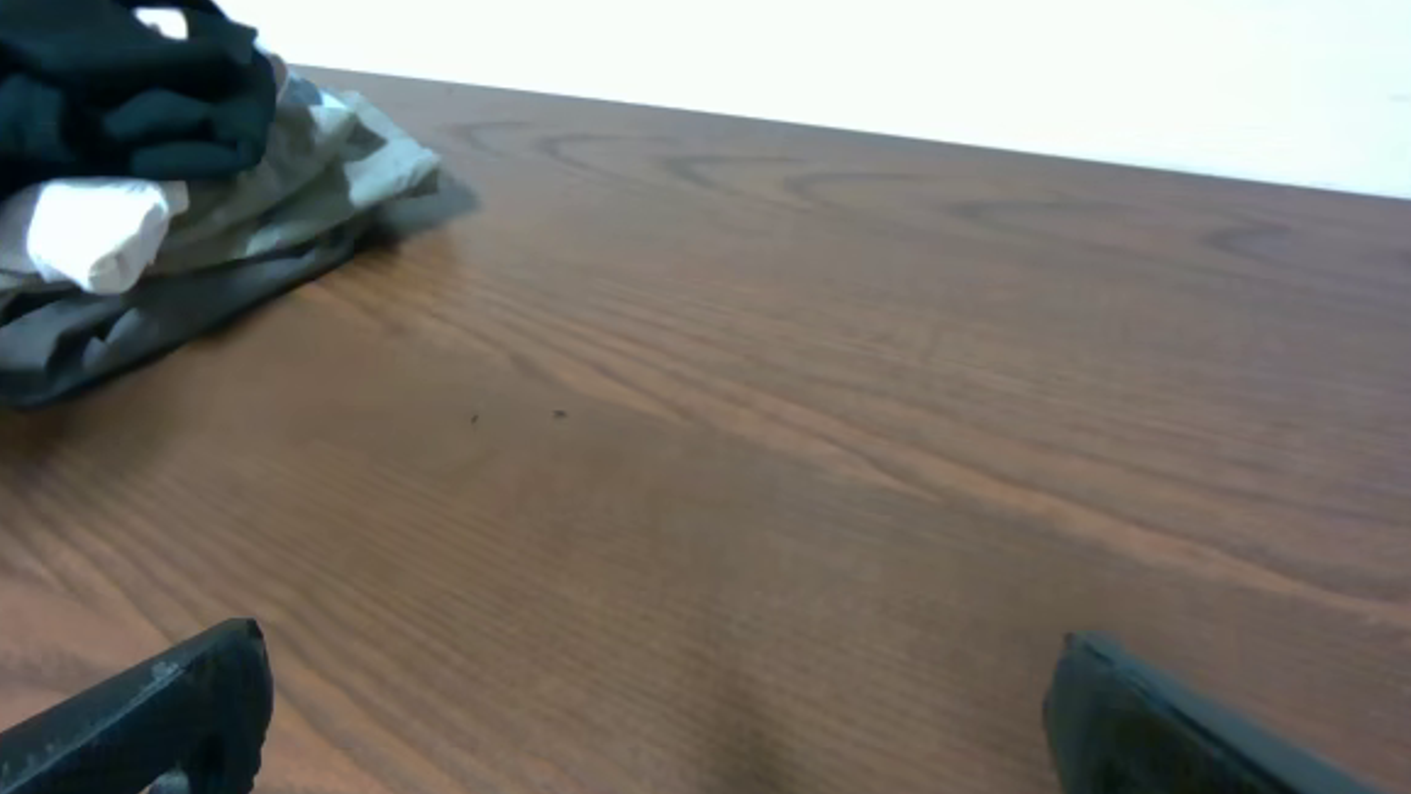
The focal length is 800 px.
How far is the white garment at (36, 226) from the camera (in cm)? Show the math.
True span: about 4.0 cm
Endpoints: (36, 184), (36, 272)
Span in pixels = 272 - 184 = 88 px
Depth = focal length * true span / span in pixels = 800 * 4.0 / 88 = 36.4 cm
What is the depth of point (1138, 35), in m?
0.473
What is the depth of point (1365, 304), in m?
0.374
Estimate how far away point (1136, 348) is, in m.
0.360
